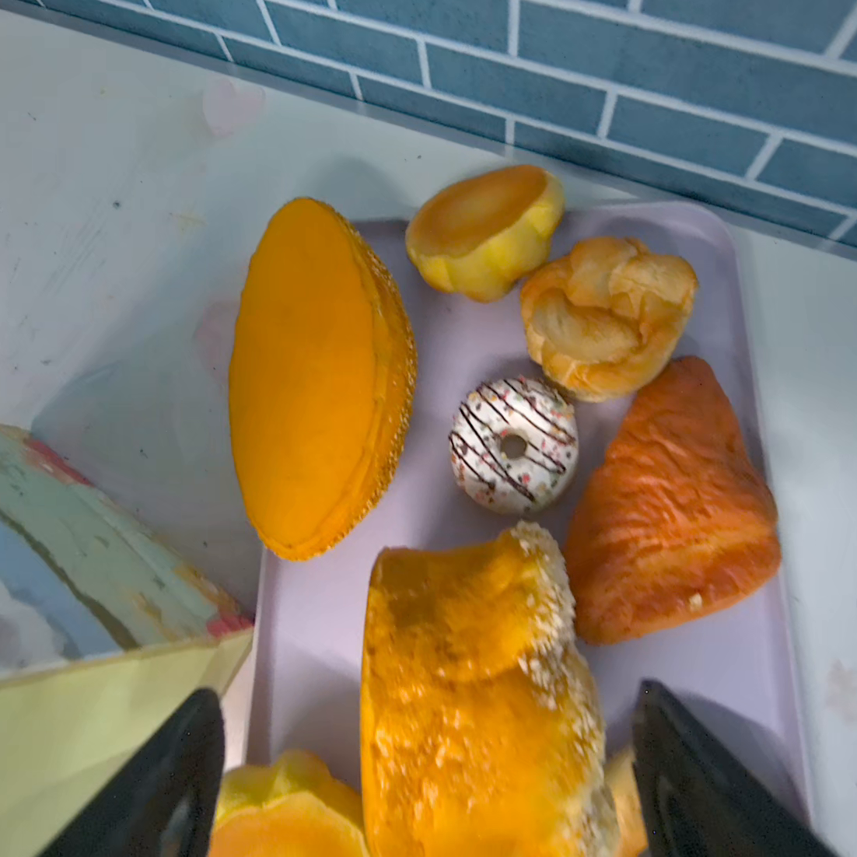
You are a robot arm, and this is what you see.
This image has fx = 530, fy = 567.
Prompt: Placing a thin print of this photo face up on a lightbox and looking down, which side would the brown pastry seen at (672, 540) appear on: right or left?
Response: right

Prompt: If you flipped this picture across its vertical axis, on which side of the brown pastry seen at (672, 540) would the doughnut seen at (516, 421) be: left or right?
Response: right

